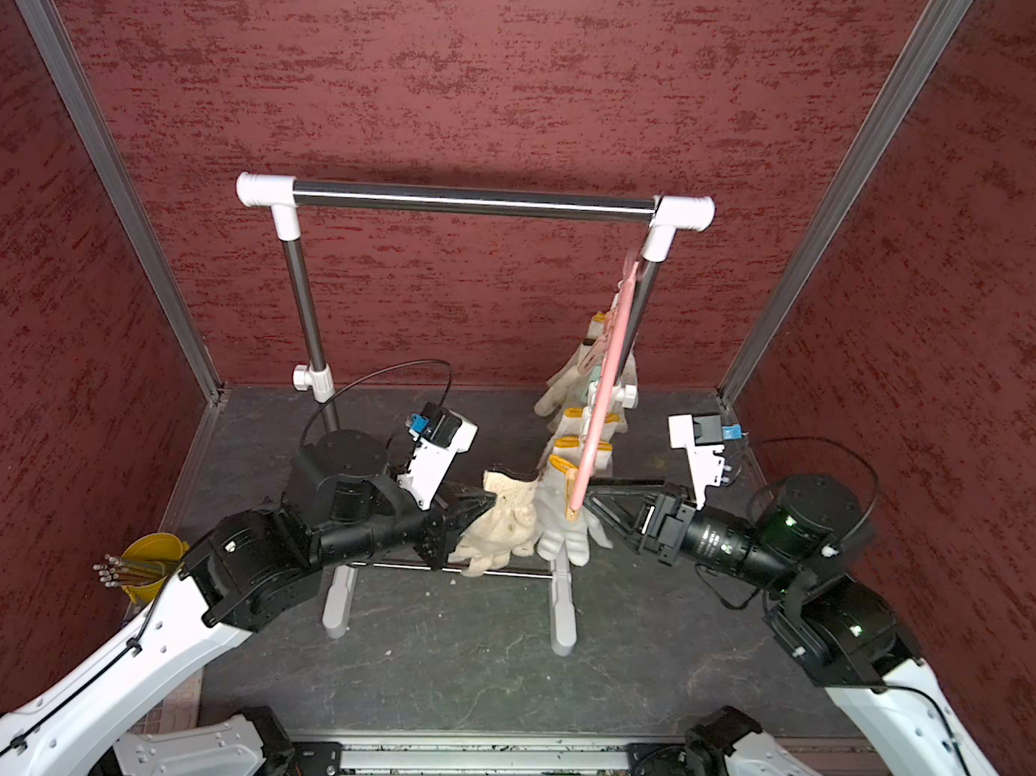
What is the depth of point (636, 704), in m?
0.82
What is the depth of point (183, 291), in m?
1.07
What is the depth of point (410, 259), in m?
1.00
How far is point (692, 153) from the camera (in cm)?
85.9
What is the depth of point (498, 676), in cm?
84.2
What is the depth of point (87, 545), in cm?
85.5
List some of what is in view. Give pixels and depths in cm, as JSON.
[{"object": "pencils in cup", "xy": [113, 572], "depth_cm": 75.4}, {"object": "aluminium front rail", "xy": [456, 773], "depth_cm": 76.6}]
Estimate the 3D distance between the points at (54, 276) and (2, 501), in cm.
32.2
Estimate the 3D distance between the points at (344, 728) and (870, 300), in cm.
105.4
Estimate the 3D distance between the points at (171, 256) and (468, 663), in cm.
89.9
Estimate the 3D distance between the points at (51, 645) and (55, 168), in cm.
68.0
